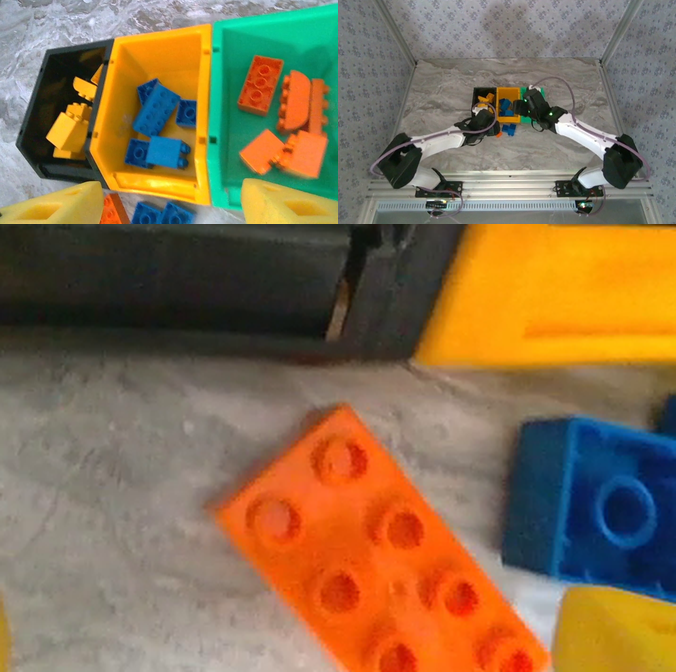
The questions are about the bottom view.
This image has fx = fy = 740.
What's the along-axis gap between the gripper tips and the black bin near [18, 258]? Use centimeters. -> 3.3 centimeters from the fingertips.
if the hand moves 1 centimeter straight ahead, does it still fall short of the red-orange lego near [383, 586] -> Yes.
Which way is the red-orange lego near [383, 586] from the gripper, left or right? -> Right.
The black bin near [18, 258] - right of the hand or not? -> No.
